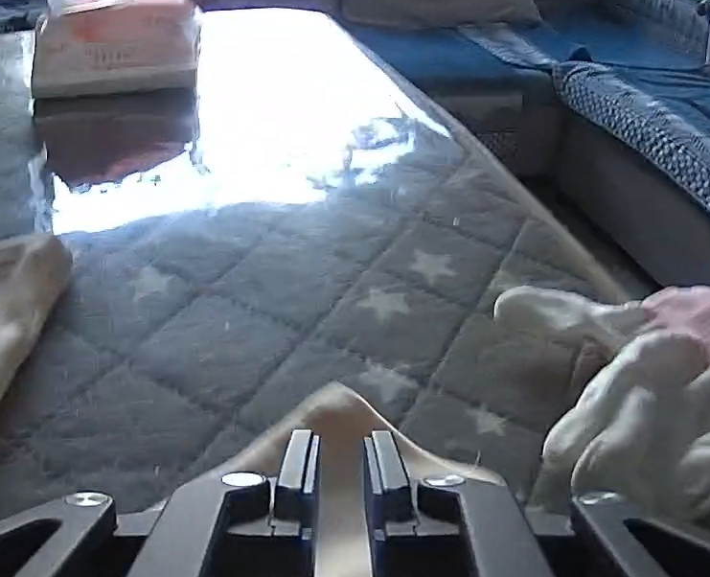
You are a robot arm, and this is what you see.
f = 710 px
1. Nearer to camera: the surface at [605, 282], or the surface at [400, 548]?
surface at [400, 548]
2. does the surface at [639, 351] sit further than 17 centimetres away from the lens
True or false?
true
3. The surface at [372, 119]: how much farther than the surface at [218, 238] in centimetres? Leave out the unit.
13.0
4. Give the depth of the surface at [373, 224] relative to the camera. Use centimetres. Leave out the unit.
34.7
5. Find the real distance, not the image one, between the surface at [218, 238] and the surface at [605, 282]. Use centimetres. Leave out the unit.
18.3
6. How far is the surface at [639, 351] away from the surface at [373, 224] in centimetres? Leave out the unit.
15.2
